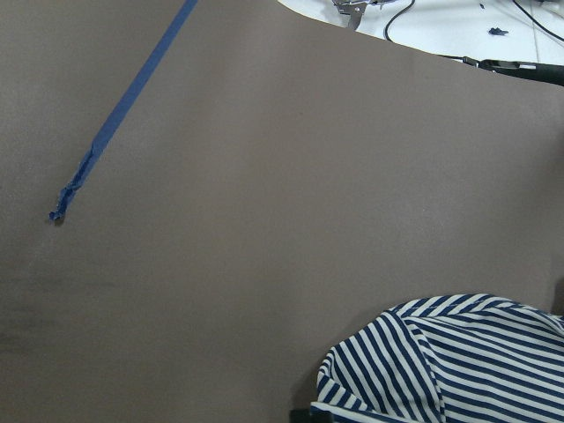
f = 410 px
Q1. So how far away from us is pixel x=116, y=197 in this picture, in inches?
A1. 10.0 inches

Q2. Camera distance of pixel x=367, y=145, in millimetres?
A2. 305 millimetres

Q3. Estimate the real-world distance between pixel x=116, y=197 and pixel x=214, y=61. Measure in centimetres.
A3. 14.1 centimetres

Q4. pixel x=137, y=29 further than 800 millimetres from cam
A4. nope

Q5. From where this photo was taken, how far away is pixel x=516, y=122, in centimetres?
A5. 34.2 centimetres

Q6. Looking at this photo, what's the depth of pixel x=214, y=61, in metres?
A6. 0.325 metres

